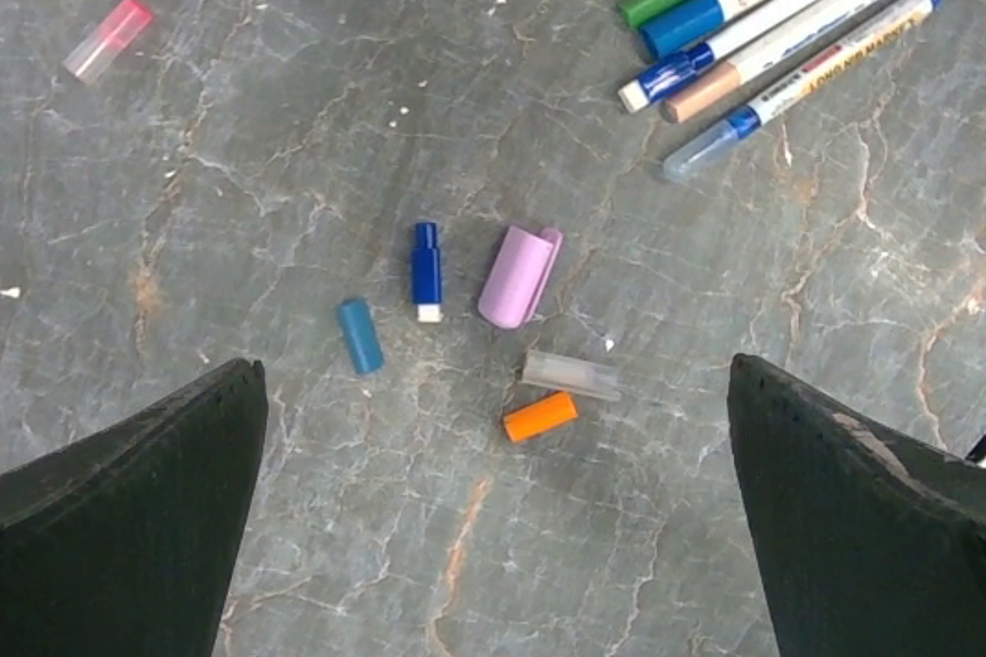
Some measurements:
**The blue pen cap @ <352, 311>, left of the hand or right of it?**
Left

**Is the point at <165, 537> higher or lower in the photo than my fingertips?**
Lower

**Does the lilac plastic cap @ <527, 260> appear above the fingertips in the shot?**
Yes

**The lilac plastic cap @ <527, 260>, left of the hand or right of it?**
Right

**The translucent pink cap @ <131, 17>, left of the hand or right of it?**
Left

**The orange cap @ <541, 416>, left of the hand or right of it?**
Right

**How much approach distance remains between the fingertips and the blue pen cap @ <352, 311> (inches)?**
4.7in

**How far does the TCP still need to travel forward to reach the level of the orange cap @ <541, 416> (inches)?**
3.5in

